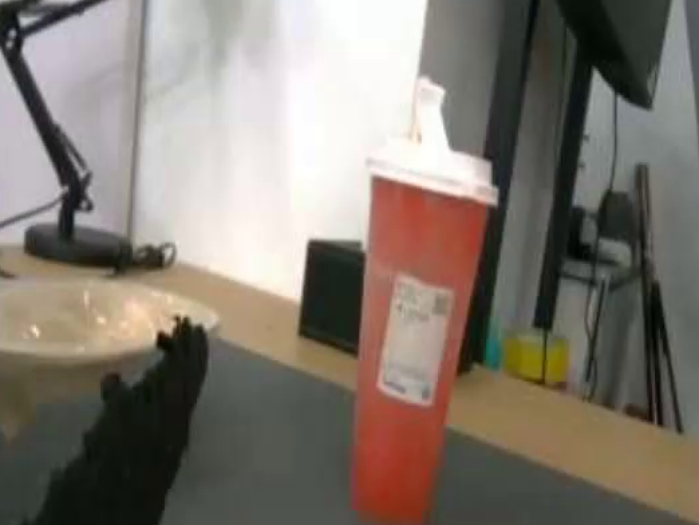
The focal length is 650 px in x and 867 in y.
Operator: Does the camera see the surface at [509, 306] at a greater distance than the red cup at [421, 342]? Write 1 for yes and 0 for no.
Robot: 1
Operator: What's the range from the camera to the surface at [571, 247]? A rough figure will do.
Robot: Roughly 197 centimeters.
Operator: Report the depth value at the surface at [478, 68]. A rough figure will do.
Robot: Roughly 108 centimeters.
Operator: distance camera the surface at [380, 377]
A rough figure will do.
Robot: Roughly 42 centimeters.
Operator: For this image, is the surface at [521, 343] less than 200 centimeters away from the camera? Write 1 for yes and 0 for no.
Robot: 1
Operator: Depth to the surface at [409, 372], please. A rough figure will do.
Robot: Roughly 41 centimeters.
